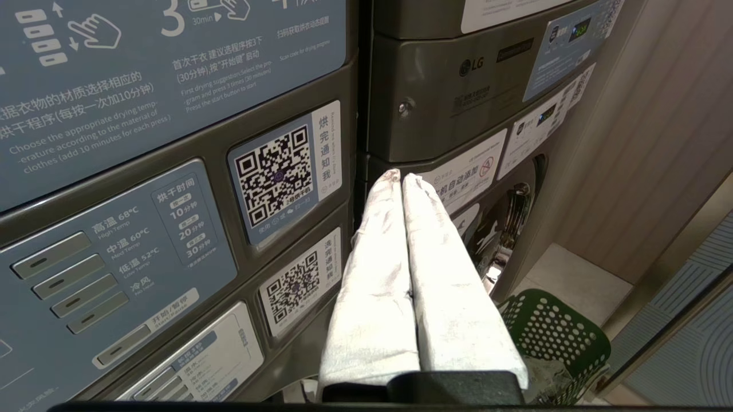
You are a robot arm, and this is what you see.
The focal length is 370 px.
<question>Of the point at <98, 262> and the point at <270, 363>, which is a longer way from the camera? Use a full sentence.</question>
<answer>In this photo, of the point at <98, 262> and the point at <270, 363>, the more distant one is the point at <270, 363>.</answer>
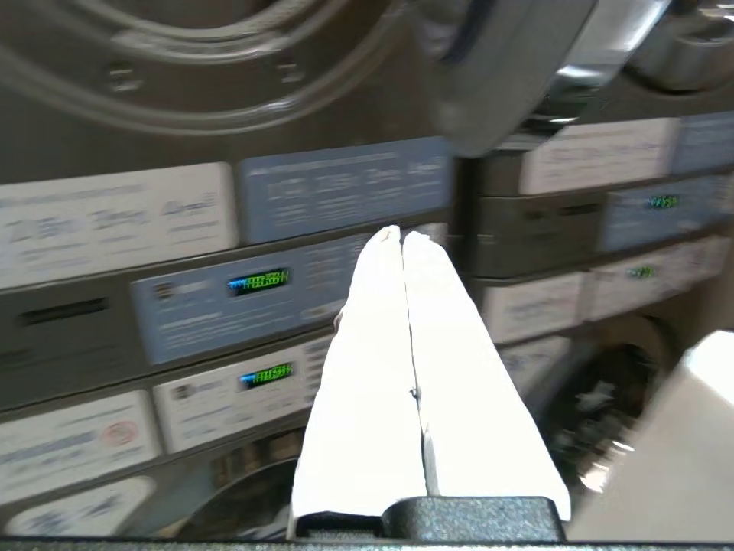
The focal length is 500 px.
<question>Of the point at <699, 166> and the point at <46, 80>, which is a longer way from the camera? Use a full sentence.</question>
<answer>In this photo, of the point at <699, 166> and the point at <46, 80>, the more distant one is the point at <699, 166>.</answer>
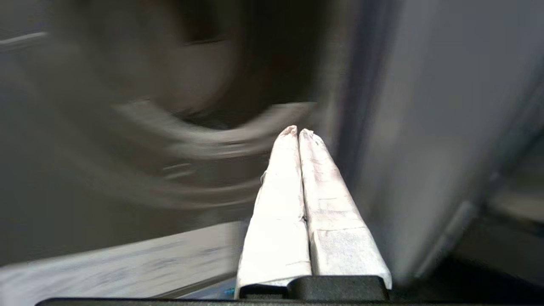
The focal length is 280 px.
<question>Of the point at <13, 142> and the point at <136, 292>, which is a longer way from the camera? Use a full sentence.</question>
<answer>In this photo, of the point at <13, 142> and the point at <136, 292>, the more distant one is the point at <136, 292>.</answer>
